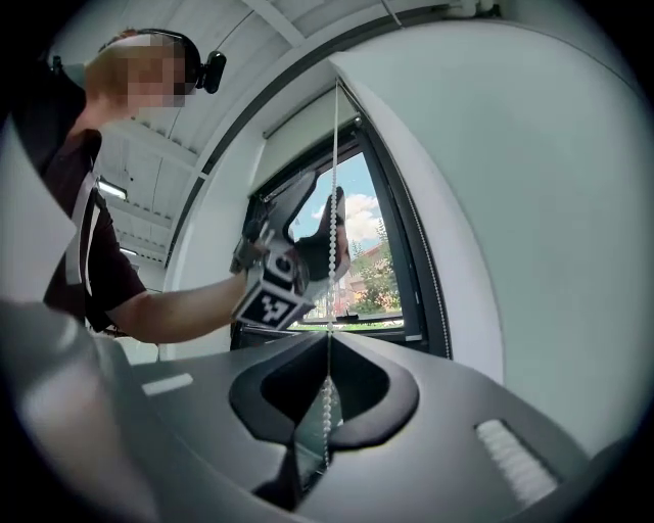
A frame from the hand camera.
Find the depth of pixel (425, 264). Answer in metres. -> 0.269 m
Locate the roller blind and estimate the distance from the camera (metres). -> (306, 137), 0.659 m
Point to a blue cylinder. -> The camera can't see the blue cylinder from here.
